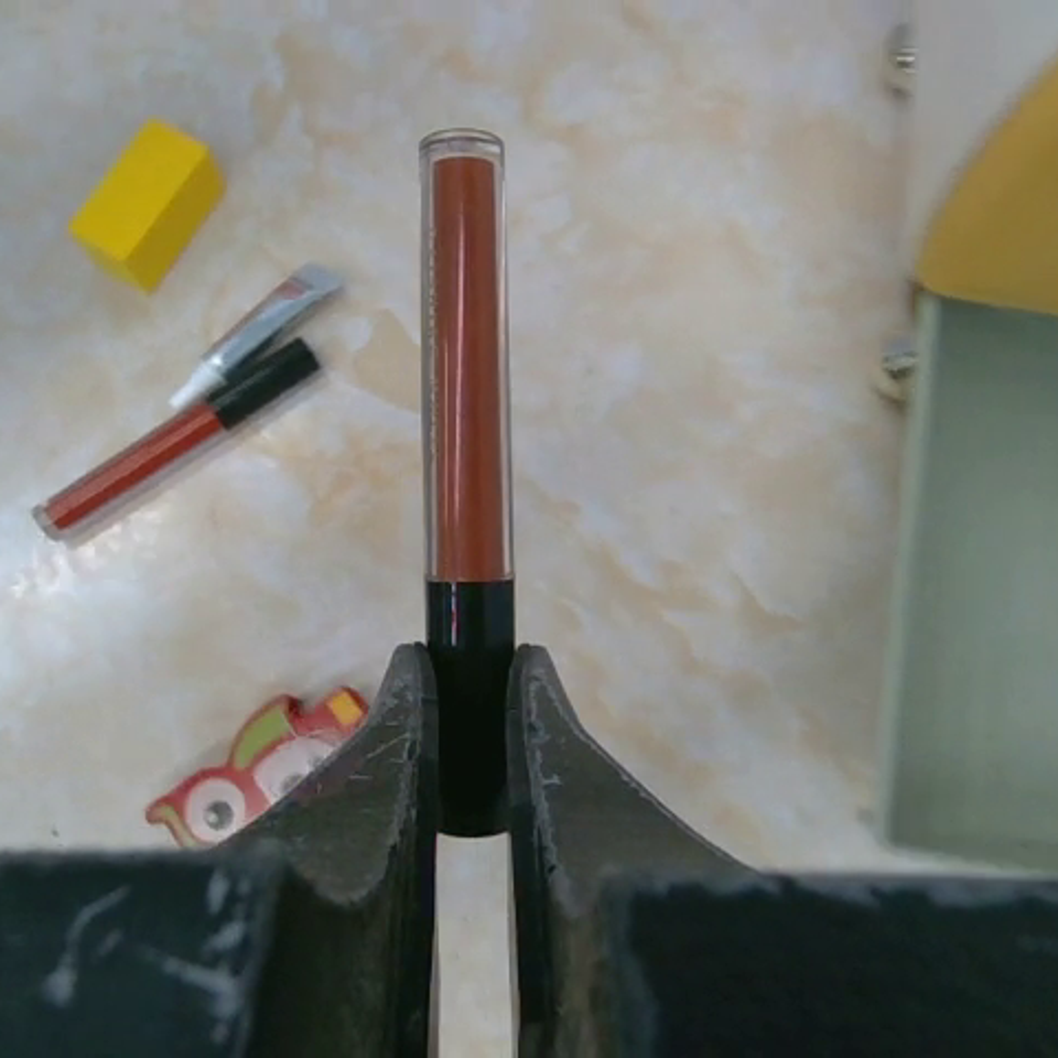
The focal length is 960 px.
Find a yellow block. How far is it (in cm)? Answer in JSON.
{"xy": [155, 197], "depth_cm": 31.7}
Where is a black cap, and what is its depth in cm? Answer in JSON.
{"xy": [278, 369], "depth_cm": 31.8}
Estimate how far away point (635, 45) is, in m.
0.36
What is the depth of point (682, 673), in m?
0.31
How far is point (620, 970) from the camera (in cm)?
3.3
